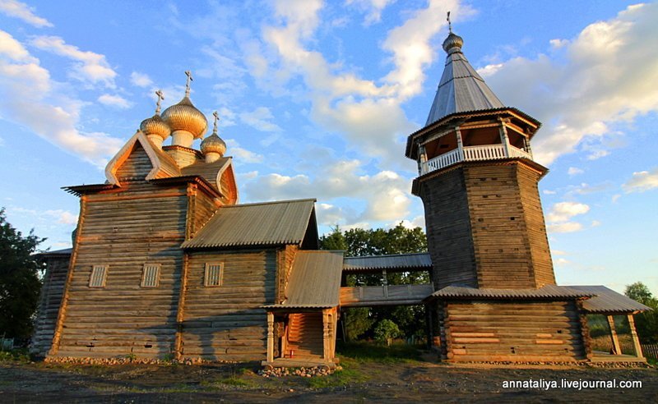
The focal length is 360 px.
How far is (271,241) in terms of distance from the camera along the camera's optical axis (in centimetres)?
1670

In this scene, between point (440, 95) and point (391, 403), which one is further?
point (440, 95)

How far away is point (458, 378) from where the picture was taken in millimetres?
12344

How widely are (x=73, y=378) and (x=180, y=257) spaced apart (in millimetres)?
6087

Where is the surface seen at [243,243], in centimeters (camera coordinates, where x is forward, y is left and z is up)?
(1678, 396, -192)

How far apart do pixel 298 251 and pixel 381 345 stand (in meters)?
9.75

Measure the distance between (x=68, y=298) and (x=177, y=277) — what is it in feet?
17.6

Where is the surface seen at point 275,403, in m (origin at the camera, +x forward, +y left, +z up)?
(8.69, 1.27, -4.82)

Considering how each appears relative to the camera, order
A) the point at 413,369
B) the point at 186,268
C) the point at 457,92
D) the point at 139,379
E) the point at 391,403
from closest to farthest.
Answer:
the point at 391,403 → the point at 139,379 → the point at 413,369 → the point at 186,268 → the point at 457,92

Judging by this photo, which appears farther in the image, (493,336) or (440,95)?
(440,95)

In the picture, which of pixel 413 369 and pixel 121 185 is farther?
pixel 121 185

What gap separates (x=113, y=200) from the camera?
729 inches

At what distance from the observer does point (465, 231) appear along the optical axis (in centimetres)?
1716

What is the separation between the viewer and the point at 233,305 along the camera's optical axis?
1608 centimetres

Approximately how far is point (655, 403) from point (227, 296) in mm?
14472

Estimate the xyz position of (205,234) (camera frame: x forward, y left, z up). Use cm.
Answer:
(1800, 612, -161)

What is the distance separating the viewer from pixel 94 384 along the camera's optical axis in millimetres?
11141

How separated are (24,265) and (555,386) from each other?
121ft

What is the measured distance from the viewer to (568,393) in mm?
9734

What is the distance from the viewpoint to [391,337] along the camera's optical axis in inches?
1144

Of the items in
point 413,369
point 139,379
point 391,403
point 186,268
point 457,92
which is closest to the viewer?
point 391,403

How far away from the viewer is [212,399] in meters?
8.91

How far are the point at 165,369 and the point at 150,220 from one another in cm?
717
